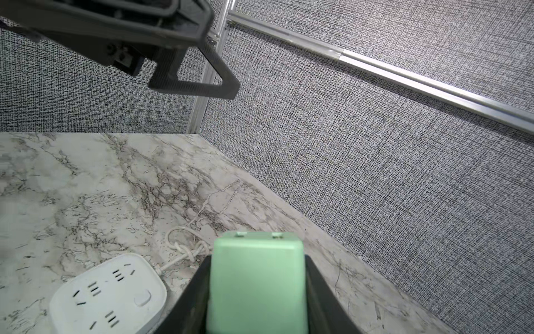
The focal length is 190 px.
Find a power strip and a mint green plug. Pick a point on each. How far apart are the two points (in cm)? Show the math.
Power strip: at (114, 298), depth ≈ 23.1 cm
Mint green plug: at (256, 303), depth ≈ 6.9 cm
Gap across the image ≈ 21.0 cm
Depth gap = 23.1 − 6.9 = 16.2 cm
Straight-line distance = √(gap across the image² + depth gap²) = √(21.0² + 16.2²) = 26.5 cm
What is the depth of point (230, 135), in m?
0.81
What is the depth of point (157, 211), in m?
0.41
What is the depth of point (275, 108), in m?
0.69
